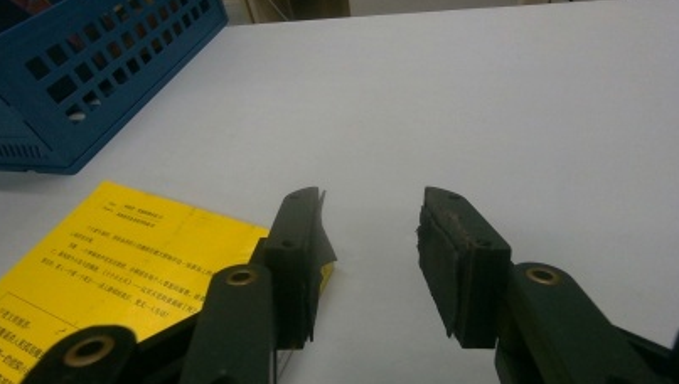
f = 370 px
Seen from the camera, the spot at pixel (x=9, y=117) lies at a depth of 0.23 meters.
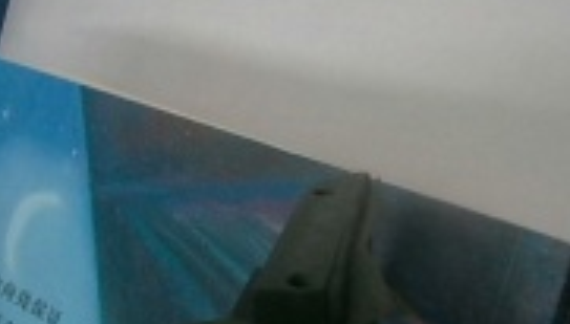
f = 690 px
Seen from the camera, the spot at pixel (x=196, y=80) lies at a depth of 0.20 meters.
